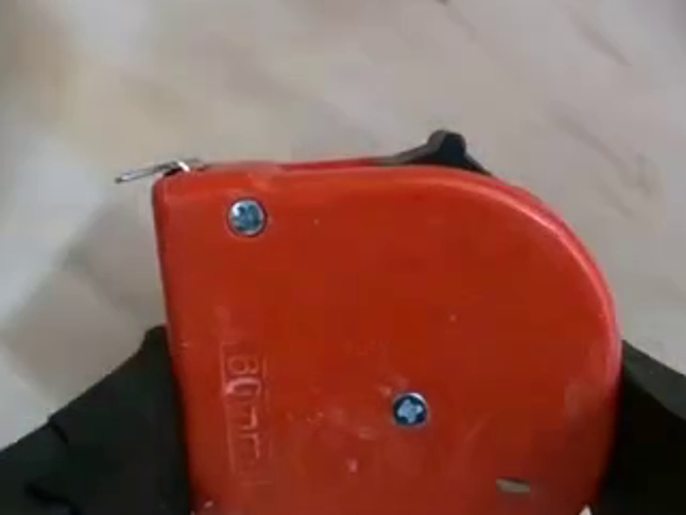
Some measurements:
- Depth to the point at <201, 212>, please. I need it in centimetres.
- About 8.2 centimetres.
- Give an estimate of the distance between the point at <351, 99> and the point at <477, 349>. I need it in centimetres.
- About 7.1 centimetres.
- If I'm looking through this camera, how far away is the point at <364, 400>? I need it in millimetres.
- About 85 millimetres.
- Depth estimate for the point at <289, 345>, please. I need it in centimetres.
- About 8.4 centimetres.
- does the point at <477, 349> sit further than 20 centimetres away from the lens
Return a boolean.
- False
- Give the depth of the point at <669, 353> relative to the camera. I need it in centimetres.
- About 13.9 centimetres.
